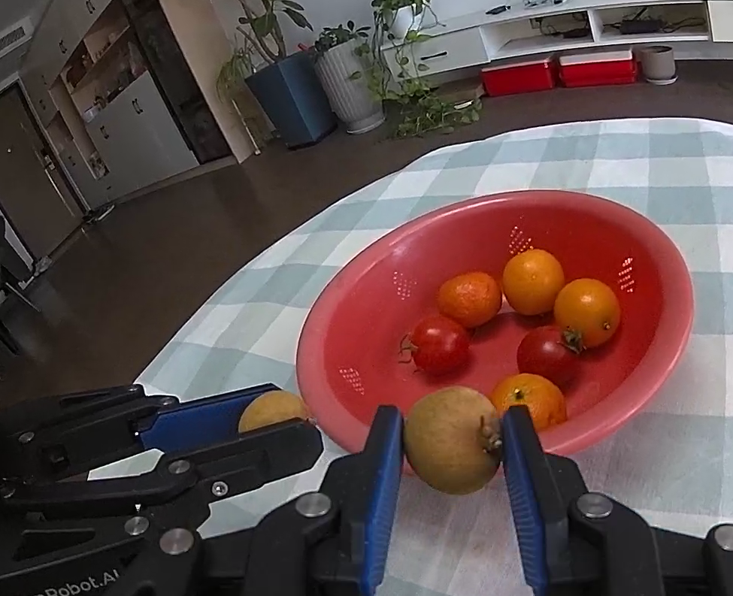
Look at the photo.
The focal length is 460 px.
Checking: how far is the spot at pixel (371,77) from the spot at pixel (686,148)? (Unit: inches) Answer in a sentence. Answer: Measured point to point, the spot at pixel (371,77) and the spot at pixel (686,148) are 82.2 in apart.
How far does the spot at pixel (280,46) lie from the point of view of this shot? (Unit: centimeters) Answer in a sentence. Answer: From the lens, the spot at pixel (280,46) is about 236.1 cm away.
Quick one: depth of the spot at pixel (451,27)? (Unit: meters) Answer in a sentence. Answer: The range from the camera to the spot at pixel (451,27) is 1.835 m.
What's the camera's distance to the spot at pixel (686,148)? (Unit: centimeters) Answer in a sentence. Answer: The z-distance from the camera to the spot at pixel (686,148) is 33.0 cm.
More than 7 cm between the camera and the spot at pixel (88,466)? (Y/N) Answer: Y
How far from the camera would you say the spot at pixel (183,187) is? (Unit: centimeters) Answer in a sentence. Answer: The spot at pixel (183,187) sits 341.6 cm from the camera.
